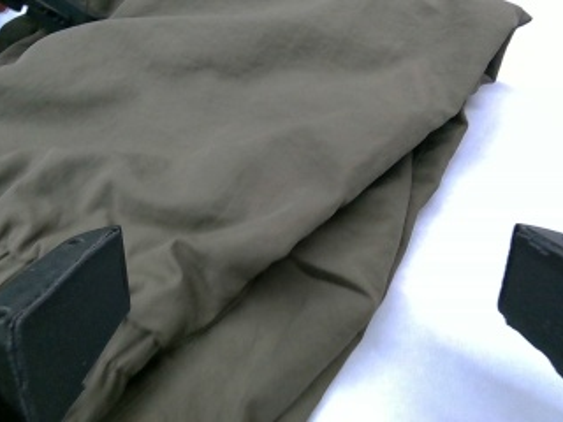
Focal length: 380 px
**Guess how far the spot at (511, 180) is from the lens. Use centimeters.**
14.7 cm.

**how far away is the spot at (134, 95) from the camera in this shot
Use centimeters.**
15.9 cm.

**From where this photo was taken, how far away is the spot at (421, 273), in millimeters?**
134 mm.

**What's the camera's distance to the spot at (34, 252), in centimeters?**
12.8 cm.

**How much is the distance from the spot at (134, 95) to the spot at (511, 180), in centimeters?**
15.5 cm.

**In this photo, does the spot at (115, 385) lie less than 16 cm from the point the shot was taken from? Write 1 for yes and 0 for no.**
1

